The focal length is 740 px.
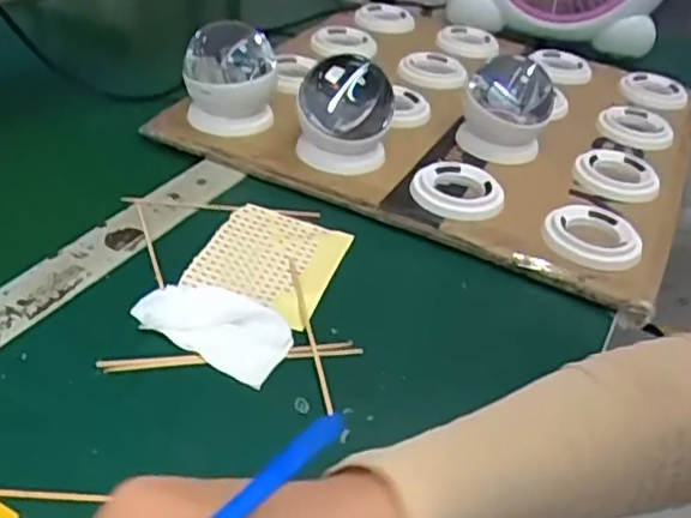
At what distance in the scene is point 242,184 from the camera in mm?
611

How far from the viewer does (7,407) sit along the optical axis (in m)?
0.39

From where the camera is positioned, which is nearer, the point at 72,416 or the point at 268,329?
the point at 72,416

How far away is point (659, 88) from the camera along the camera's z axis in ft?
2.78

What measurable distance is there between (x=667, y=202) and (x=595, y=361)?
0.36 metres

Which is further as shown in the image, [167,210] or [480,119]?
[480,119]

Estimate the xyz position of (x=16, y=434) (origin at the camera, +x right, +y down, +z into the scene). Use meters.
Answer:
(-0.166, 0.089, 0.372)

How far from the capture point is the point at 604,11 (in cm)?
96.9

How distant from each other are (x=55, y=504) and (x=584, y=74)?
76.2 cm

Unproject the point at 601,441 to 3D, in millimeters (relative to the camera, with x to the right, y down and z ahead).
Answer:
(96, 69, 277)

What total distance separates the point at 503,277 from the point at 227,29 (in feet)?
1.15

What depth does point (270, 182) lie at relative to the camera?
60.2 cm

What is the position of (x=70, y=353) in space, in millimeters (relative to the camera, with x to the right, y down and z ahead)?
(-155, 53, 416)

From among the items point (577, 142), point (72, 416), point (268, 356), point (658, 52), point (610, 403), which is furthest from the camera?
point (658, 52)

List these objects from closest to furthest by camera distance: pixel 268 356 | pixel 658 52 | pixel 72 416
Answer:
1. pixel 72 416
2. pixel 268 356
3. pixel 658 52

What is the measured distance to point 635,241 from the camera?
0.55 m

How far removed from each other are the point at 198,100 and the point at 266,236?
17.6cm

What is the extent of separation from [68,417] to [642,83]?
2.408 ft

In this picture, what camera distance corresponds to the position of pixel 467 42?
3.137ft

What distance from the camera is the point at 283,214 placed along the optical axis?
1.841 feet

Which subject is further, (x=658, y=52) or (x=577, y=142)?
(x=658, y=52)

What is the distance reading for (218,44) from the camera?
689 millimetres

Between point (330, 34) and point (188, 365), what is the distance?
560 mm
